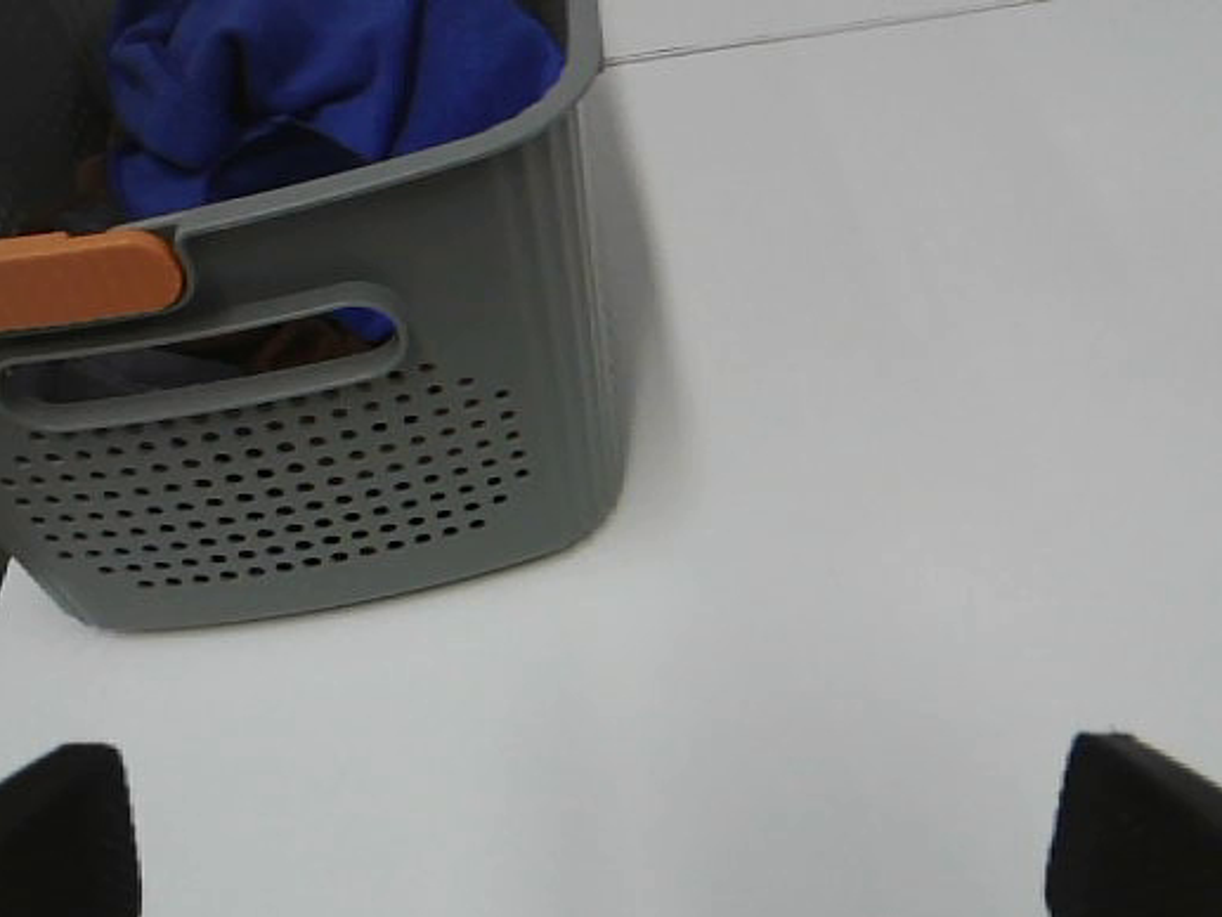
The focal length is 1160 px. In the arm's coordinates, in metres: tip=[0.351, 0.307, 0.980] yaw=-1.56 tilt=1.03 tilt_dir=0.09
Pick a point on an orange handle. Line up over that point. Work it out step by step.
Orange handle: at (8, 280)
Going straight down, the gripper lands: below the image
Error right in the image: about -0.158 m
Error up in the image: about 0.183 m
Image right, in the arm's axes = (cos(yaw), sin(yaw)) = (cos(-1.56), sin(-1.56)) = (0.011, -1.000)
Image up, in the arm's axes = (-sin(yaw), cos(yaw)) = (1.000, 0.011)
Move = error right * image right + error up * image up = -0.158 * (0.011, -1.000) + 0.183 * (1.000, 0.011) = (0.181, 0.160) m
New position = tip + move = (0.351, 0.307) + (0.181, 0.160) = (0.532, 0.467) m
Length of the move = sqrt(0.181^2 + 0.160^2) = 0.242 m
Lined up already (within 0.02 m)? 0.242 >= 0.02, so no
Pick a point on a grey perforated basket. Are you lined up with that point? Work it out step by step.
Grey perforated basket: at (291, 485)
Going straight down, the gripper lands: below the image
Error right in the image: about -0.119 m
Error up in the image: about 0.196 m
Image right, in the arm's axes = (cos(yaw), sin(yaw)) = (cos(-1.56), sin(-1.56)) = (0.011, -1.000)
Image up, in the arm's axes = (-sin(yaw), cos(yaw)) = (1.000, 0.011)
Move = error right * image right + error up * image up = -0.119 * (0.011, -1.000) + 0.196 * (1.000, 0.011) = (0.195, 0.121) m
New position = tip + move = (0.351, 0.307) + (0.195, 0.121) = (0.546, 0.428) m
Length of the move = sqrt(0.195^2 + 0.121^2) = 0.229 m
Lined up (within 0.02 m)? 0.229 >= 0.02, so no
